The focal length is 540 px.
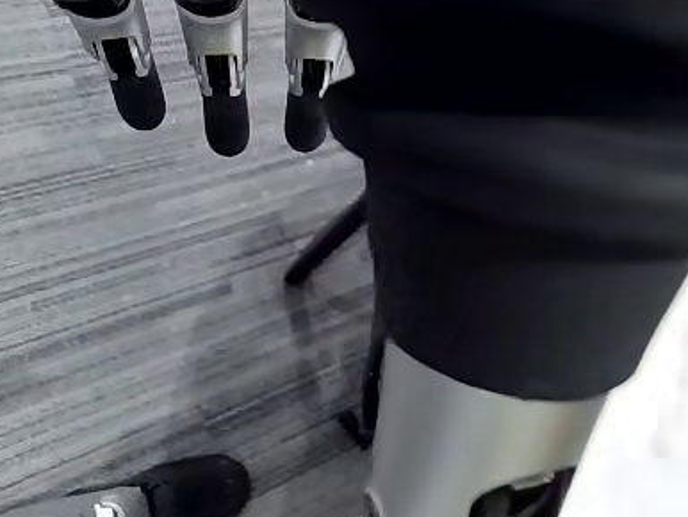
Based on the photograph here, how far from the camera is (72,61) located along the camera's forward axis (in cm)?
63.5

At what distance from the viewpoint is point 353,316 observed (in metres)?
0.67

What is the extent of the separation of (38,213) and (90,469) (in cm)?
27.3

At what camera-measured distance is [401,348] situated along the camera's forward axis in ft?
0.23

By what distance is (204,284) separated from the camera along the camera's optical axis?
2.023 ft

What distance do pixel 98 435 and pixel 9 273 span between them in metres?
0.19

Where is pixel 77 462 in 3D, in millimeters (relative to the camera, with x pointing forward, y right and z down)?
(539, -261, 198)

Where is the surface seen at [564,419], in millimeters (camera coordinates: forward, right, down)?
(64, 25, 18)

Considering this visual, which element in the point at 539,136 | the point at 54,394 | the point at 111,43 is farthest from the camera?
the point at 54,394

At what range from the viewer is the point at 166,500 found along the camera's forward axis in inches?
21.25

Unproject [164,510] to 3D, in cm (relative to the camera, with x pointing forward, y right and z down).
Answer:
(53.7, -17.3, 24.1)

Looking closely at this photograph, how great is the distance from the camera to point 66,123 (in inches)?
24.21

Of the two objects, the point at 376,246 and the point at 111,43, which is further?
the point at 111,43

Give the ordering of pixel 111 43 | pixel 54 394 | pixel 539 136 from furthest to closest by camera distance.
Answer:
pixel 54 394, pixel 111 43, pixel 539 136

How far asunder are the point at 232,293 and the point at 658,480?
0.45 meters

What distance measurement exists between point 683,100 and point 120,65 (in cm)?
15.6

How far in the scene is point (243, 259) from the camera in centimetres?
63.8

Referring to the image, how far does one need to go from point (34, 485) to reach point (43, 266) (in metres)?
0.21

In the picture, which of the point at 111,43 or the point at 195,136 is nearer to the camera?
the point at 111,43

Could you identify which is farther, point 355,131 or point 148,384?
point 148,384

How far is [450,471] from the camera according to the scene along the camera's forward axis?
70 mm

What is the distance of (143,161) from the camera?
631 millimetres

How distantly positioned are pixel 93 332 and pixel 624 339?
1.945 ft
